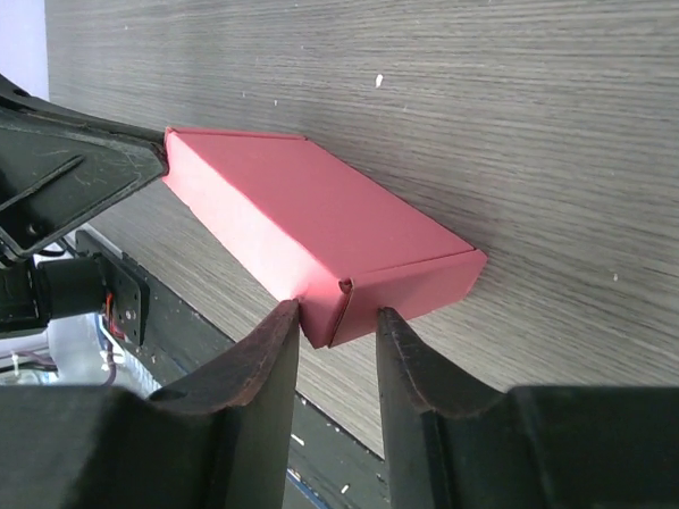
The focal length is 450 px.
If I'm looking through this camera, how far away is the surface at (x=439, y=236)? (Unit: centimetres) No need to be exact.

The surface at (x=439, y=236) sits about 18 cm away.

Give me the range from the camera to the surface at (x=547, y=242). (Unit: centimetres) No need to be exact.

I'd estimate 16 cm.

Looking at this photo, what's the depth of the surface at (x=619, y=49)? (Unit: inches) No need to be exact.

It's roughly 6 in from the lens.

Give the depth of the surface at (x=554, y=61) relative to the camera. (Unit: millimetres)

About 155 mm from the camera.

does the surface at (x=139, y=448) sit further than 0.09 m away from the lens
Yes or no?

no

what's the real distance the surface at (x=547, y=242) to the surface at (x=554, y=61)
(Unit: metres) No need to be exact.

0.06 m

